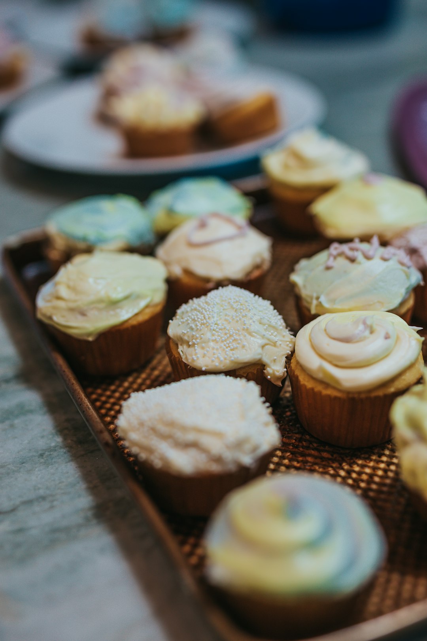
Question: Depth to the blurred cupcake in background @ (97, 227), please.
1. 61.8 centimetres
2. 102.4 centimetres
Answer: 1.

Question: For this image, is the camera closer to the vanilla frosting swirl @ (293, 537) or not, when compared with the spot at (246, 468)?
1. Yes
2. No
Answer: 1.

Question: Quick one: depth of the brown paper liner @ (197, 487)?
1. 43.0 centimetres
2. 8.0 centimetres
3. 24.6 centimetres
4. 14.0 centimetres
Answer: 1.

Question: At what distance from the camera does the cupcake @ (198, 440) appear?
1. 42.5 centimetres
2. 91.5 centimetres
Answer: 1.

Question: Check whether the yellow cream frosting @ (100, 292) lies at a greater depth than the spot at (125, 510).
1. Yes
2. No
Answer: 1.

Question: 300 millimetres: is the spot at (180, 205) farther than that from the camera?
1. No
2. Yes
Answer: 2.

